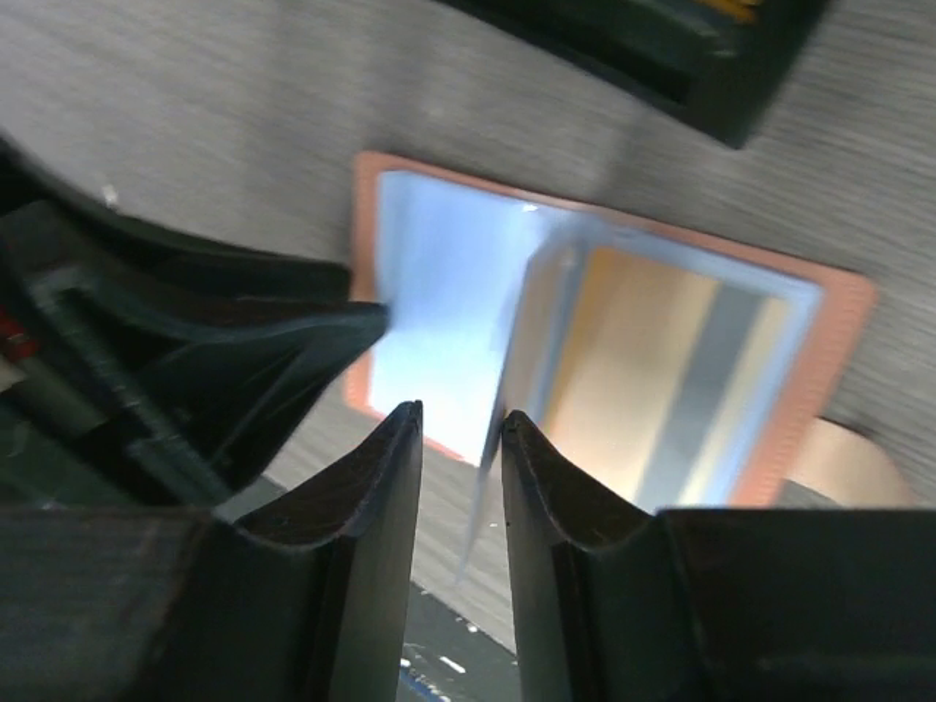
**Question:** Along the gripper's axis, how far is the gold-and-grey credit card seen at (658, 364) ahead of the jaws (metres)? No need to be exact.
**Answer:** Approximately 0.02 m.

**Question:** Is the arm lined up on the gold-and-grey credit card seen at (658, 364), give or take 0.04 m? Yes or no?
**Answer:** No.

